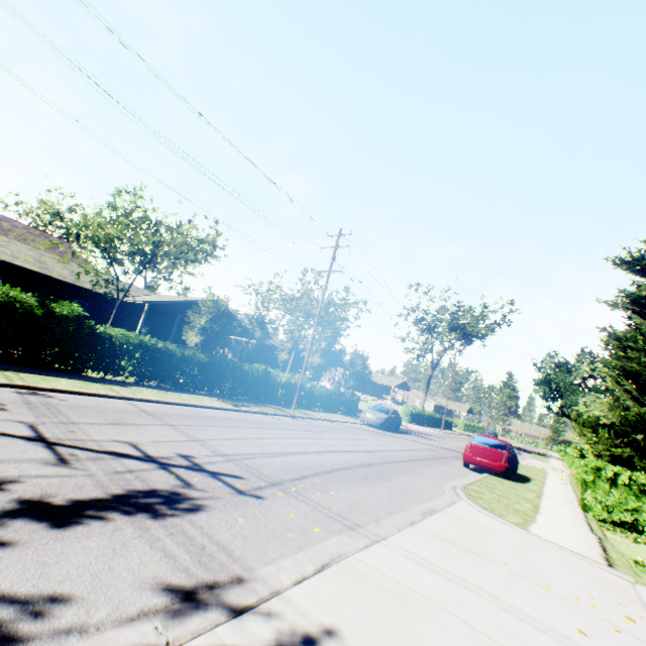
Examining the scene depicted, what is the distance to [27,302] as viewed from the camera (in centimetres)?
1089

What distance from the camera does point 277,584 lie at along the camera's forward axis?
3.16 meters

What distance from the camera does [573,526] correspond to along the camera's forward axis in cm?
848

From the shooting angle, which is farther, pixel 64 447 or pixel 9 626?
pixel 64 447

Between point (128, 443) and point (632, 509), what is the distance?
14206 mm

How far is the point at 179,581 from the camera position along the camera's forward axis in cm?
286

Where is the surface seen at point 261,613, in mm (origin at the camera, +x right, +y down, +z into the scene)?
(-518, 2464, 2742)

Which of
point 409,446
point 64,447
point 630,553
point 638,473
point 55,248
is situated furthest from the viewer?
point 55,248

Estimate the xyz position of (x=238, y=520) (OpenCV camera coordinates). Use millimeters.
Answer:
(-1118, 2618, 4285)

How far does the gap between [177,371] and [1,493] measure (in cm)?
1237

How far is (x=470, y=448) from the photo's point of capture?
14469 millimetres

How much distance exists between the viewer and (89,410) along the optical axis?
7.92m

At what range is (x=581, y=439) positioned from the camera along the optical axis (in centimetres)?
1317

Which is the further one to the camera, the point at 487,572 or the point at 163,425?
the point at 163,425

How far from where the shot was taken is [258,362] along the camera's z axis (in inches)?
1922

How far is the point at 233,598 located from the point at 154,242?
16.9m

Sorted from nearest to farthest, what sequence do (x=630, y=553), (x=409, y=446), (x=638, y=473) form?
1. (x=630, y=553)
2. (x=638, y=473)
3. (x=409, y=446)

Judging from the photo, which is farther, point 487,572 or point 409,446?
point 409,446

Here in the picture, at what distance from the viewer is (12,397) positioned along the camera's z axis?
24.2ft

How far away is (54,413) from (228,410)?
7168 mm

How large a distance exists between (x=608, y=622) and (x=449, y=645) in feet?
9.70

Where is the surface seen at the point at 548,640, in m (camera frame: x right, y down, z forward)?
(2.36, 3.32, 3.37)

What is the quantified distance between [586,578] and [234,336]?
3109cm
